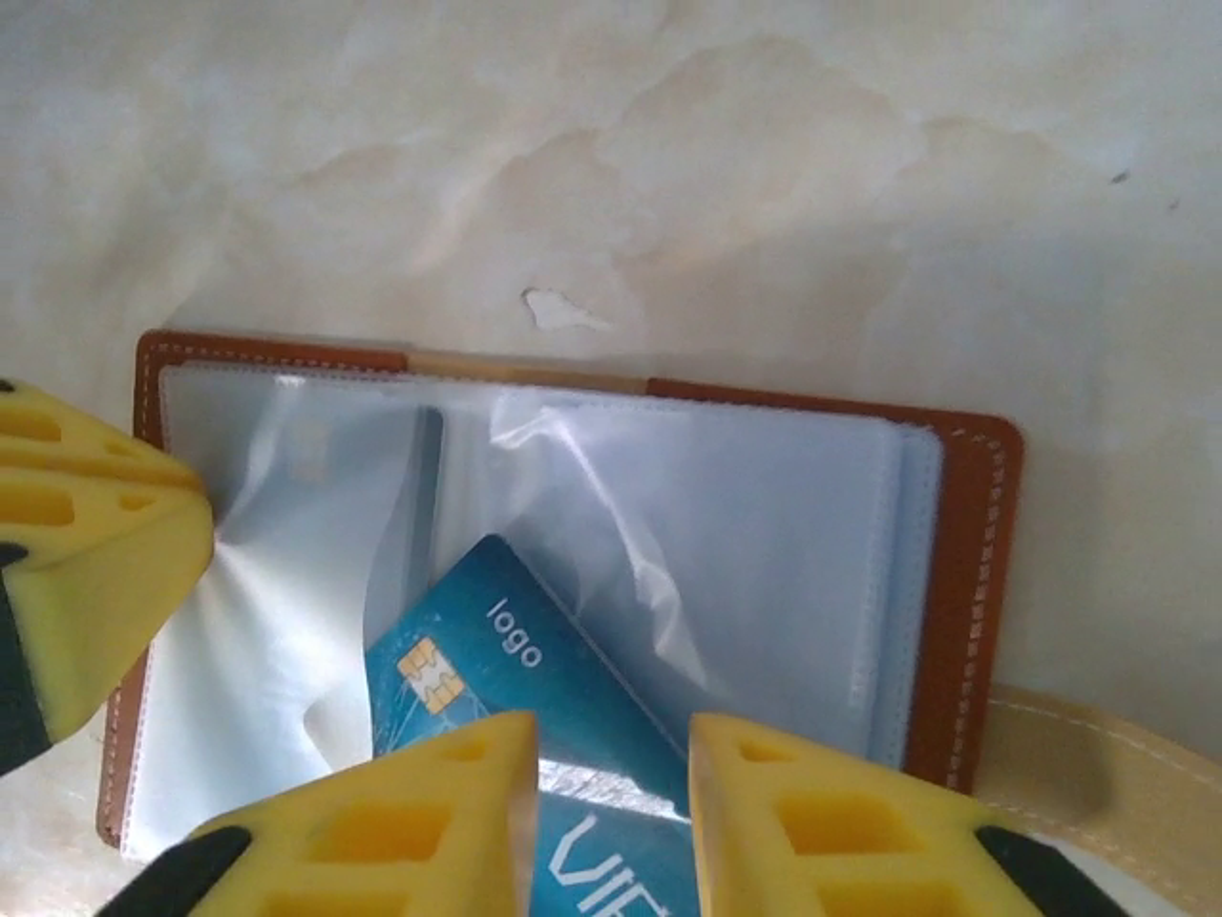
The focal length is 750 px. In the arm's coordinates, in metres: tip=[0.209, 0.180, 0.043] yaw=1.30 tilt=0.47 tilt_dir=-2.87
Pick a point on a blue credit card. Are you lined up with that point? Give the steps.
Blue credit card: at (485, 644)
Spot straight below the gripper: (663, 669)
Gap right in the picture: about -0.027 m
Gap up in the picture: about 0.005 m
Picture right, in the arm's axes = (cos(yaw), sin(yaw)) = (cos(1.30), sin(1.30)) = (0.267, 0.964)
Picture up, in the arm's axes = (-sin(yaw), cos(yaw)) = (-0.964, 0.267)
Move = gap right * picture right + gap up * picture up = -0.027 * (0.267, 0.964) + 0.005 * (-0.964, 0.267) = (-0.012, -0.025) m
Target = tip + move = (0.209, 0.180) + (-0.012, -0.025) = (0.197, 0.155) m
Length of the move = sqrt((-0.012)^2 + (-0.025)^2) = 0.028 m
Lined up (within 0.02 m)? 0.028 >= 0.02, so no
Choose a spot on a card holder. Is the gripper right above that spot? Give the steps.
Card holder: at (548, 415)
Spot straight below the gripper: (663, 669)
Gap right in the picture: about -0.019 m
Gap up in the picture: about 0.042 m
Picture right, in the arm's axes = (cos(yaw), sin(yaw)) = (cos(1.30), sin(1.30)) = (0.267, 0.964)
Picture up, in the arm's axes = (-sin(yaw), cos(yaw)) = (-0.964, 0.267)
Move = gap right * picture right + gap up * picture up = -0.019 * (0.267, 0.964) + 0.042 * (-0.964, 0.267) = (-0.046, -0.007) m
Target = tip + move = (0.209, 0.180) + (-0.046, -0.007) = (0.163, 0.173) m
Length of the move = sqrt((-0.046)^2 + (-0.007)^2) = 0.047 m
Lined up (within 0.02 m)? 0.047 >= 0.02, so no
